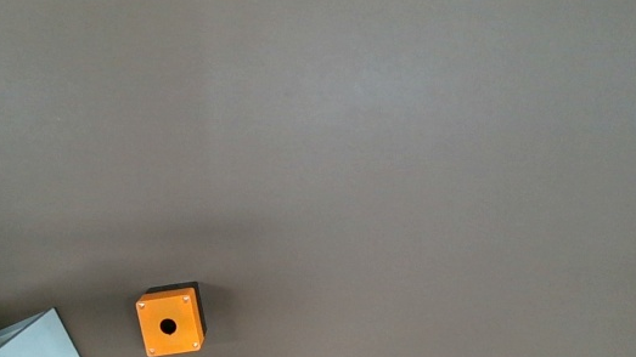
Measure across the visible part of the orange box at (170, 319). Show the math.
True span: about 8.1 cm
Edges: (140, 325), (202, 314)
Span in pixels = sqrt((202 - 140)^2 + (325 - 314)^2) = 63 px
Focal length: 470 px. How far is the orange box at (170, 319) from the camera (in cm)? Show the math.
Distance from the camera = focal length * true span / span in pixels = 470 * 8.1 / 63 = 60.4 cm
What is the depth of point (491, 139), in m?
0.620
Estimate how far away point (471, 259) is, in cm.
65.2
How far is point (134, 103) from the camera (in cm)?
61.5
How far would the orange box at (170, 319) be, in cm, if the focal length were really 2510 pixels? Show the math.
Distance from the camera = focal length * true span / span in pixels = 2510 * 8.1 / 63 = 322.7 cm
